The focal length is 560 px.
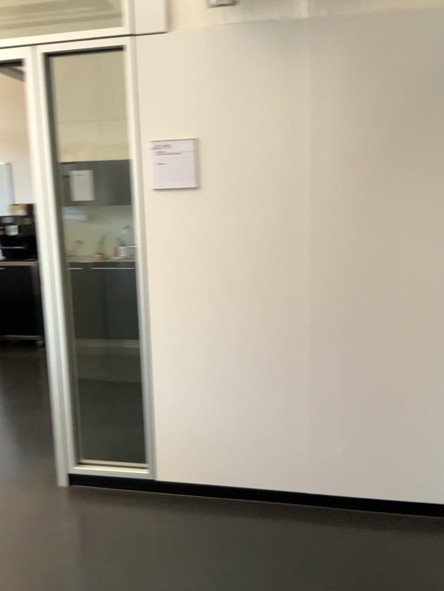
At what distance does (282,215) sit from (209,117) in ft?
1.74

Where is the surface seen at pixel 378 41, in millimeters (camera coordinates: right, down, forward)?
(624, -1013, 2233)

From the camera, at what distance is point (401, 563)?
221 cm

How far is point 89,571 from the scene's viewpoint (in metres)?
2.19

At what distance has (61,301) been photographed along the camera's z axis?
268 centimetres

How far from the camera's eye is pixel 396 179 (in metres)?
2.30

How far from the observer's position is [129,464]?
2825 mm

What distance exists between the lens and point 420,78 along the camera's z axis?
2220mm

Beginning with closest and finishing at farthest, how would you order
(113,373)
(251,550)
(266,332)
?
(251,550), (266,332), (113,373)

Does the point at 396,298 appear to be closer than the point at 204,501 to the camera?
Yes

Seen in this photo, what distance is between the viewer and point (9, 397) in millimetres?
4281

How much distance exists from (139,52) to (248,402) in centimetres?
164

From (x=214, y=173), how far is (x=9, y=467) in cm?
198

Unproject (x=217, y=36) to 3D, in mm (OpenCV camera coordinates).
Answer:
(-20, -1092, 2357)

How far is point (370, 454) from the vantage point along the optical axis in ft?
8.26

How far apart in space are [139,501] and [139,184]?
1506 millimetres

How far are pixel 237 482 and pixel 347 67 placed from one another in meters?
1.93

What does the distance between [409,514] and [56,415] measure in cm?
173

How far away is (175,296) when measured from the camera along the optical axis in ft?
8.46

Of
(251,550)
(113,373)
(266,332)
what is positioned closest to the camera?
(251,550)

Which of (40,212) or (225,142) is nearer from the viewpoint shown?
(225,142)

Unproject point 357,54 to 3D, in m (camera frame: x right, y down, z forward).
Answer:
(0.55, -0.97, 2.26)

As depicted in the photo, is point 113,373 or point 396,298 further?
point 113,373
